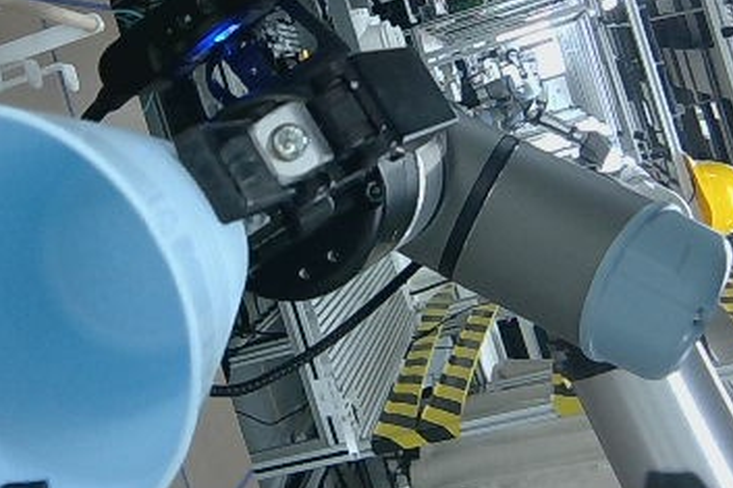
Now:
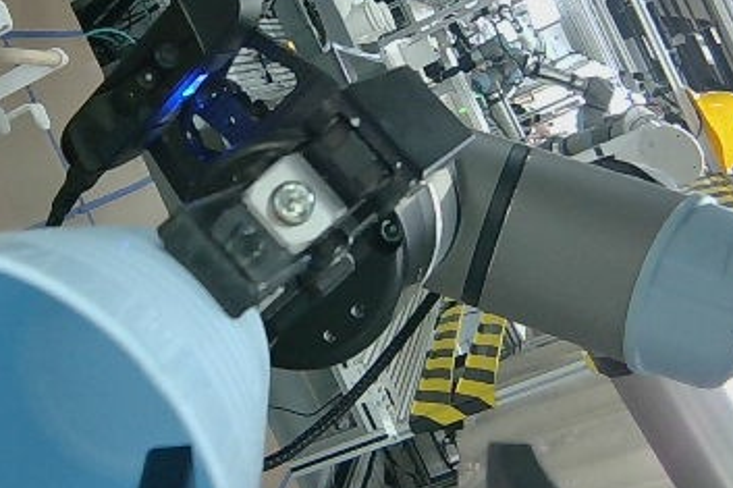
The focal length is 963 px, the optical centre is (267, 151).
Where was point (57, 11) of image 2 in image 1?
out of view
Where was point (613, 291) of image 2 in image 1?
moved
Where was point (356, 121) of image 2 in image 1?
moved
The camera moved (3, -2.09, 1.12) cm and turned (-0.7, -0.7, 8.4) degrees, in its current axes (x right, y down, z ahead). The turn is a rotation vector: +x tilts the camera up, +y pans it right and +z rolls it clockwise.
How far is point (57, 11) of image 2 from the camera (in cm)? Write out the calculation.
Match in image 1: out of view, so can't triangulate
Depth by eye: about 138.3 cm
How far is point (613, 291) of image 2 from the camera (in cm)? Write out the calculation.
Match in image 1: it moved, so can't triangulate
Depth by eye: about 37.7 cm
